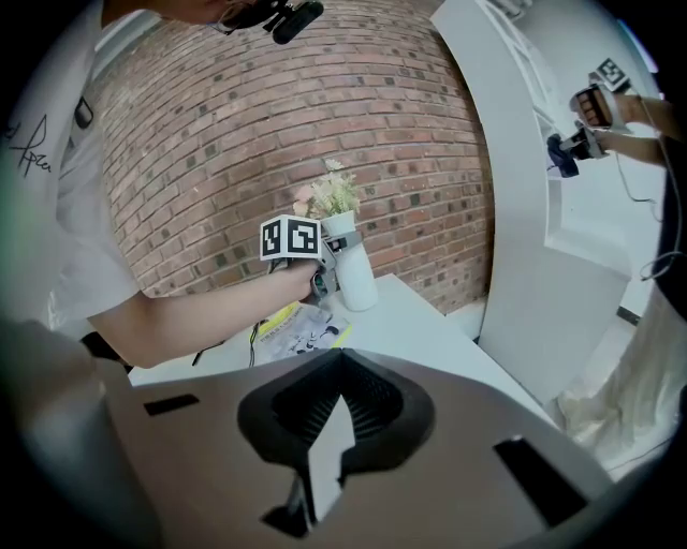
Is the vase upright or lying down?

Upright

So is point (390, 351) further from the camera than 40 cm, would you say? Return JSON.

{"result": false}

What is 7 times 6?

It's 42

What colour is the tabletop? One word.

White

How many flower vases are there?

Just one

Report the point-to-point distance between the vase at (353, 272) and point (351, 197). In centimetres, please. Return JSON.

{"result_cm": 16.6}

